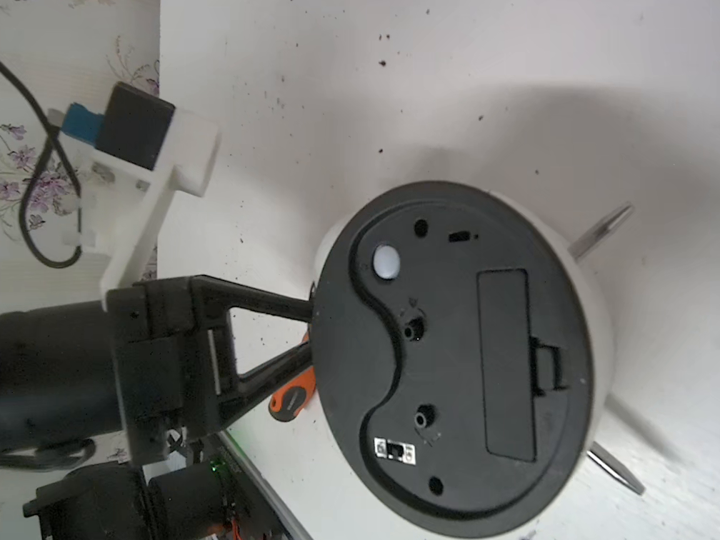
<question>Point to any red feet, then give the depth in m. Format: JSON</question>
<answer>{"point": null, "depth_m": null}</answer>
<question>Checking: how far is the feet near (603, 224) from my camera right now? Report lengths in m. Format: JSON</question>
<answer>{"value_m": 0.176}</answer>
